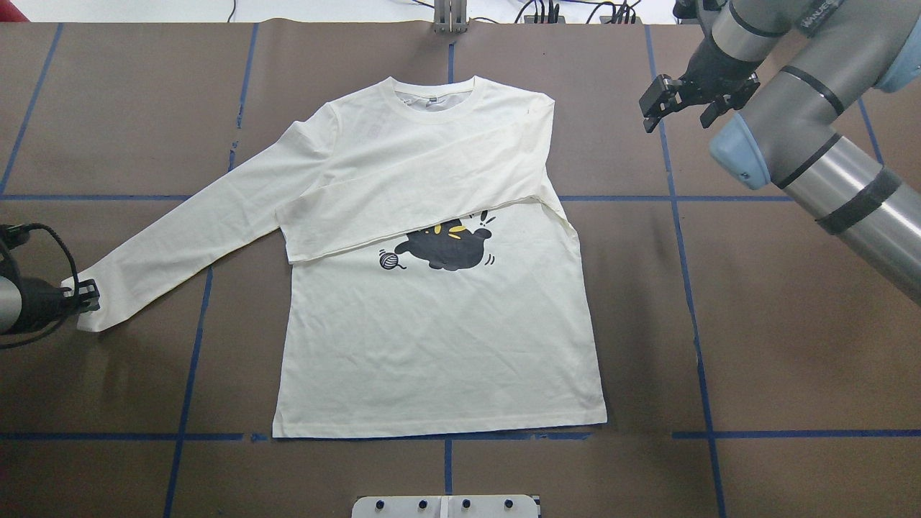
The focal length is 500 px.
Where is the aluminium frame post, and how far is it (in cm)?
(450, 16), 99.1 cm
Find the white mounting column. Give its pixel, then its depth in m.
(488, 506), 0.711 m
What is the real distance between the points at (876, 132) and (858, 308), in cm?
36.6
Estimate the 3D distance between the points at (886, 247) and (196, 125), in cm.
104.1
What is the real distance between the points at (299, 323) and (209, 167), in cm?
34.7
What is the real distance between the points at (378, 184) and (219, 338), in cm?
36.5
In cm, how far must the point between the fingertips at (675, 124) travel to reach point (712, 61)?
16.1
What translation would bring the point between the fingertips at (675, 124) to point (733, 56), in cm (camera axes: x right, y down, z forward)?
-0.4, -3.4, -17.3
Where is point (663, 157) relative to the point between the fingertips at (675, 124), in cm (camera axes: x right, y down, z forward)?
4.9, 1.6, 16.9
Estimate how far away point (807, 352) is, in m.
0.807
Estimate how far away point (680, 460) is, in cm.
75.1
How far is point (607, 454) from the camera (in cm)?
75.3
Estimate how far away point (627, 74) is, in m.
0.999
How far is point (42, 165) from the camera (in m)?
0.905
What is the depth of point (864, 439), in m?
0.764
